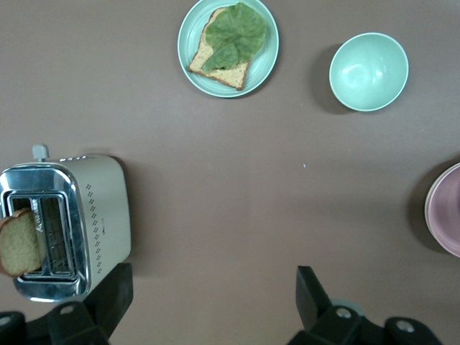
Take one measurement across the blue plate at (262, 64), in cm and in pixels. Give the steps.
Real size: about 19.9 cm
Opposite edges: (177, 48), (278, 48)
Size in the image = 278 - 177 = 101 px
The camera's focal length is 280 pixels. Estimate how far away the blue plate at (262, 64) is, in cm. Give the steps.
Distance = focal length * real size / size in the image = 280 * 19.9 / 101 = 55.2 cm
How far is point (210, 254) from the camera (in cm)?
63.2
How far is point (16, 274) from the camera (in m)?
0.469
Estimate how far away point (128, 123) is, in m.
0.609
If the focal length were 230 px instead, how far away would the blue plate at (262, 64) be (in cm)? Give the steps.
Distance = focal length * real size / size in the image = 230 * 19.9 / 101 = 45.3 cm
